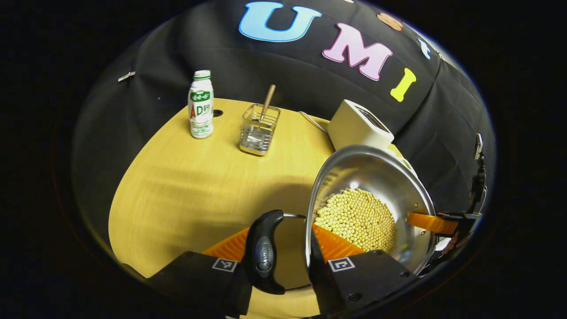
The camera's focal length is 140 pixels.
> Estimate the distance from the camera to the bench @ <190, 185>. Give it in centimetres. Tell me briefly.
23.3 cm or so.
> Please report the distance between the lens and the surface at <268, 223>. Give it in centimetres. Tell me briefly.
Roughly 10.6 cm from the viewpoint.
> In the actual world, the surface at <176, 155> is how far from the bench @ <190, 185>? Give it in centimetres. Tell me briefly.
10.6 cm or so.
